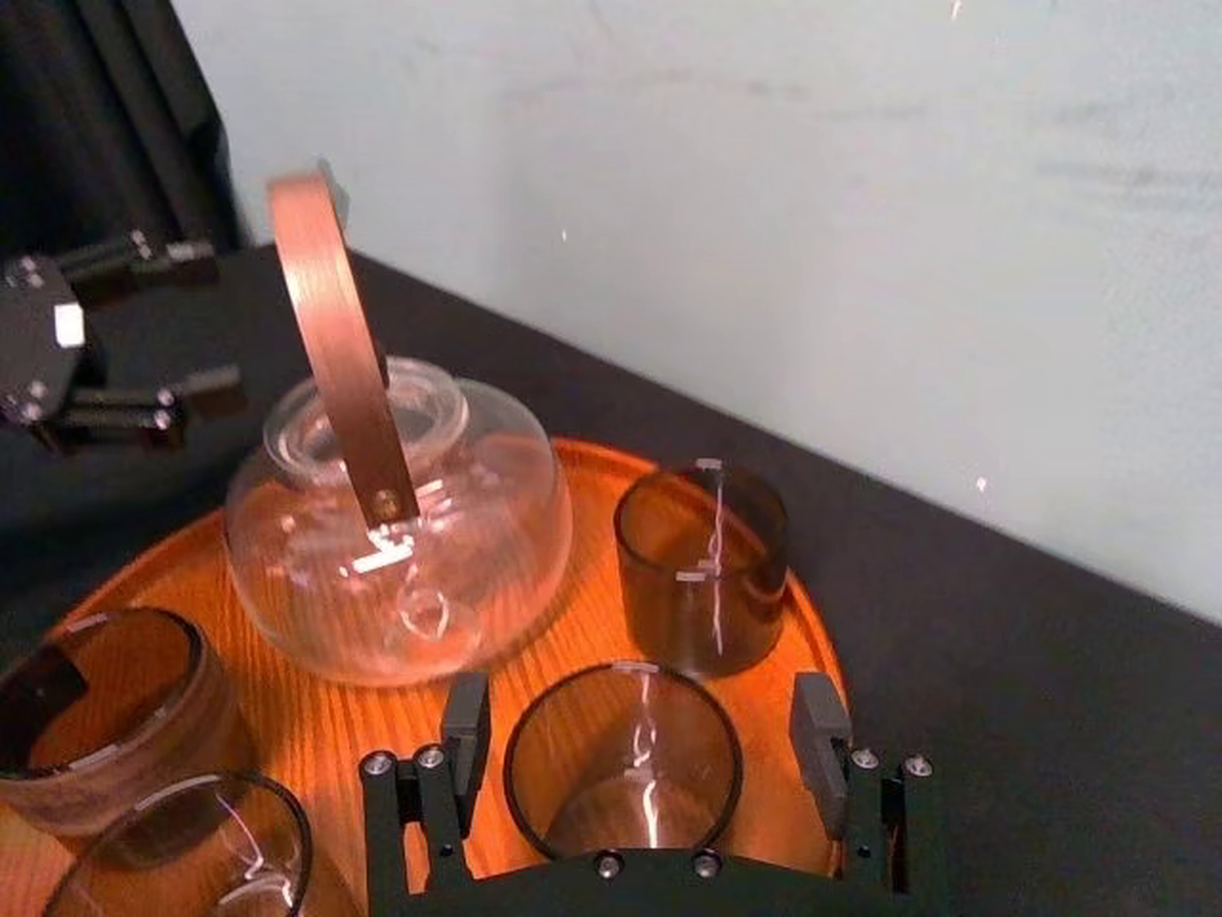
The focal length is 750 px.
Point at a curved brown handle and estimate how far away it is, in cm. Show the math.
Position in the image: (312, 249)
Edges: (290, 176), (390, 522)
Size in the image = √((390 - 290)² + (522 - 176)²) = 360 px
True size ≈ 11.5 cm
Depth = focal length · true size / size in the image = 750 · 11.5 / 360 = 24.0 cm
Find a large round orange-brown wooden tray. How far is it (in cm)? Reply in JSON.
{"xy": [316, 726], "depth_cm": 29.2}
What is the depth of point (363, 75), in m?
0.594
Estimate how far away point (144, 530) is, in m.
0.411
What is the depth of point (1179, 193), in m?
0.256
